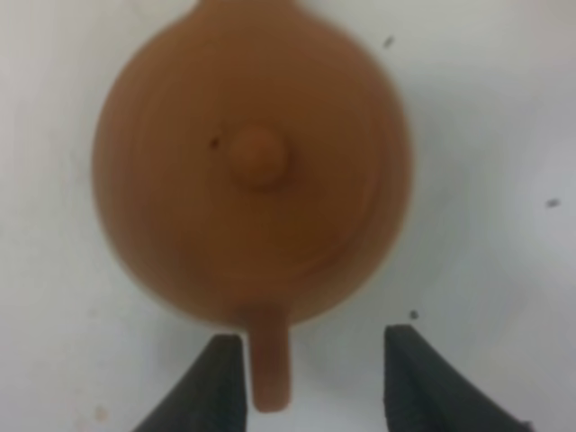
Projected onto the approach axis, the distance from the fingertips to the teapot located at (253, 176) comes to 77 mm.
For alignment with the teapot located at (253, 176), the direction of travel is left.
